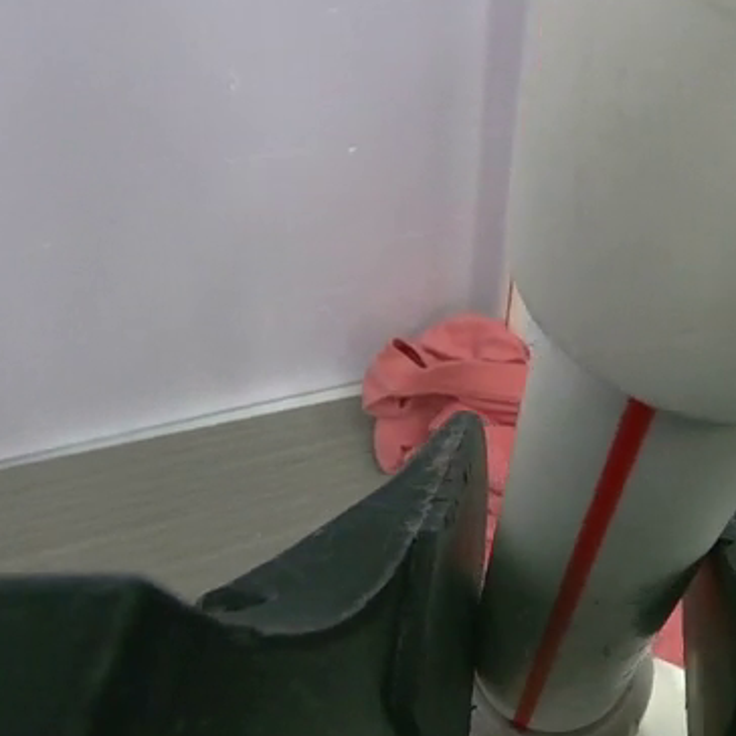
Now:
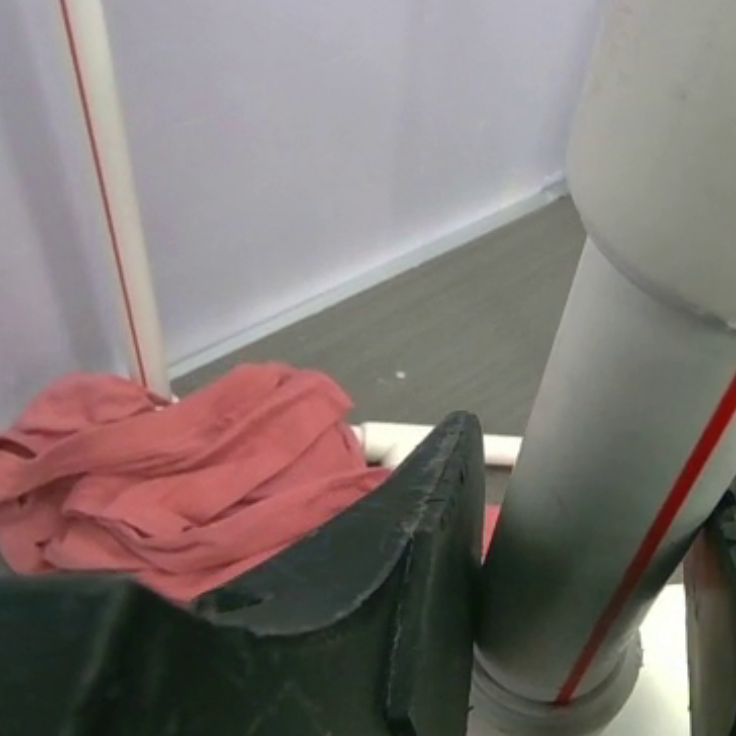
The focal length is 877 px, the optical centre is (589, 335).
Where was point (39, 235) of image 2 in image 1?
[476, 181]
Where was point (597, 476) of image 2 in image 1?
moved
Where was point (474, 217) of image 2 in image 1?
out of view
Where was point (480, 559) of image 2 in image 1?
on the gripper
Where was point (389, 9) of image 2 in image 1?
out of view
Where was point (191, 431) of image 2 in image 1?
hidden
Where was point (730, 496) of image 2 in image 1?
on the gripper
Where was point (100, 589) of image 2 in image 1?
on the gripper
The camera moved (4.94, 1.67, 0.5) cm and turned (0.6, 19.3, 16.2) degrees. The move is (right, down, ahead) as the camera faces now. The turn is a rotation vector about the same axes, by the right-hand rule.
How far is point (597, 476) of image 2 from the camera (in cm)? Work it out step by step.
In image 1: it moved, so can't triangulate
Depth ≈ 9.7 cm
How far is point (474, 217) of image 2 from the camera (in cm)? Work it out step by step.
In image 1: out of view, so can't triangulate
Depth ≈ 96.6 cm
